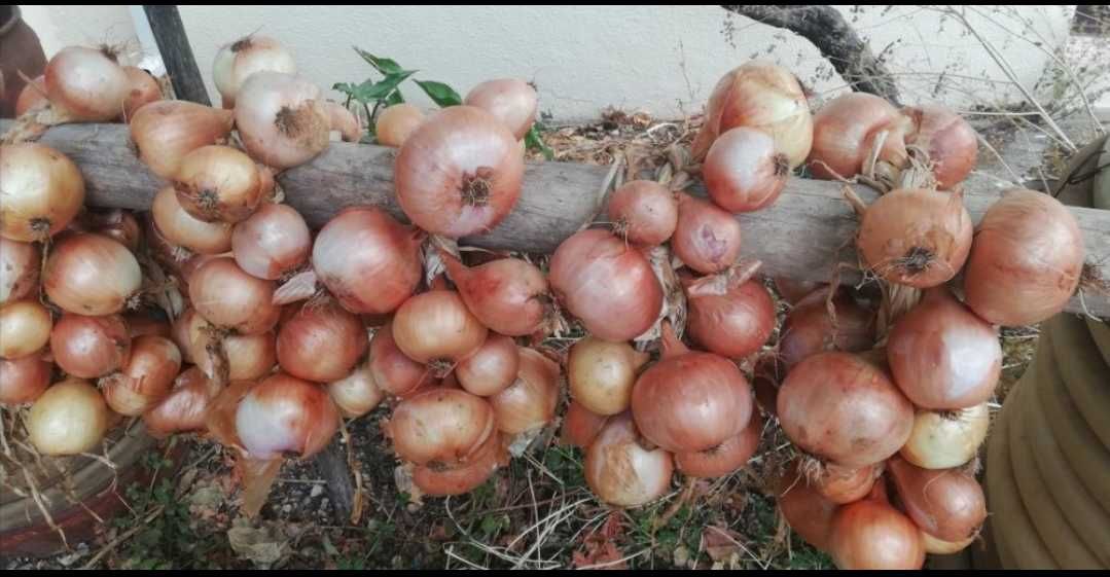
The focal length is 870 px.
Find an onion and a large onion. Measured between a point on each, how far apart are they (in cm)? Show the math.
Onion: at (844, 409), depth ≈ 57.6 cm
Large onion: at (1024, 259), depth ≈ 52.9 cm
Offset in the image plane ≈ 13.6 cm
Depth offset = 57.6 - 52.9 = 4.7 cm
Straight-line distance = √(offset in the image plane² + depth offset²) = √(13.6² + 4.7²) = 14.4 cm
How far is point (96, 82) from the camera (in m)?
0.740
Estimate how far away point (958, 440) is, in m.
0.603
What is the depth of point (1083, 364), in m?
0.763
